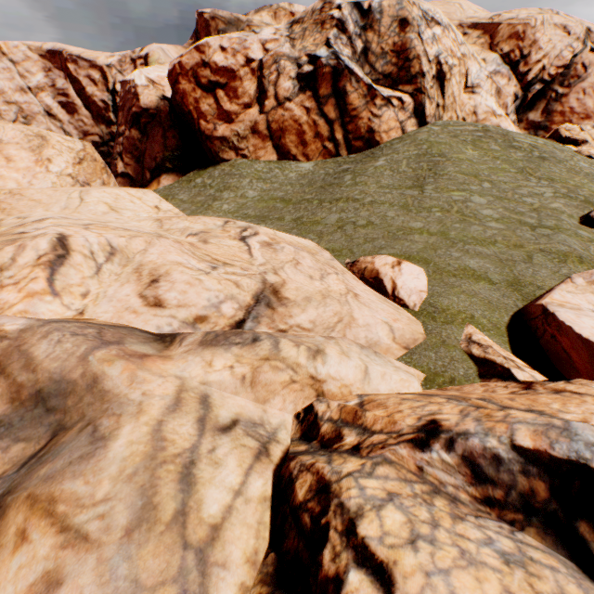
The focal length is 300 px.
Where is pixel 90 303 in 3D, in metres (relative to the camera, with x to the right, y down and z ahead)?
(-5.52, 0.19, 7.94)

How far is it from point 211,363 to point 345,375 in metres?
2.84

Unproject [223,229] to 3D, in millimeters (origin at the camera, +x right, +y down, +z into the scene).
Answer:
(-3111, -2837, 12523)

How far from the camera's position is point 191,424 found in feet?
15.7

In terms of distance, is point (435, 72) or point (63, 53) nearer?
point (435, 72)

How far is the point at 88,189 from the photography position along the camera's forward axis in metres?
15.9

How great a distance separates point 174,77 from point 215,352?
3467cm

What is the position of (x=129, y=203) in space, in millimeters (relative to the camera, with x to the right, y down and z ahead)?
(-8977, -4998, 15914)

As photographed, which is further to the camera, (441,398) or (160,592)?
(441,398)

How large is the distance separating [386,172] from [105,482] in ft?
82.2

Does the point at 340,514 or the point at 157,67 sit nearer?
the point at 340,514

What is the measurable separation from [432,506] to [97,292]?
29.1 feet

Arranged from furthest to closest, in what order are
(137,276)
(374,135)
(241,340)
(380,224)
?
(374,135) > (380,224) > (137,276) > (241,340)

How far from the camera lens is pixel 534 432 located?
3504 millimetres

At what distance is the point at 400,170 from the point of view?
913 inches

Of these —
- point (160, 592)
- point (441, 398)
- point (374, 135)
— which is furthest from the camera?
point (374, 135)

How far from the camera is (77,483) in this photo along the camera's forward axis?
3537mm

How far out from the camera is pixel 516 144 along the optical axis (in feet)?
86.0

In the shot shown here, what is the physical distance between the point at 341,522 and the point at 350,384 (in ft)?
10.9

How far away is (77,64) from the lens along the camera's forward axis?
41.7 meters

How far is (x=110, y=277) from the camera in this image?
8.58 m

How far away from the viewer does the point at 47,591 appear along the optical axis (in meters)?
2.76

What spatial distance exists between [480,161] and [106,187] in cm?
2654
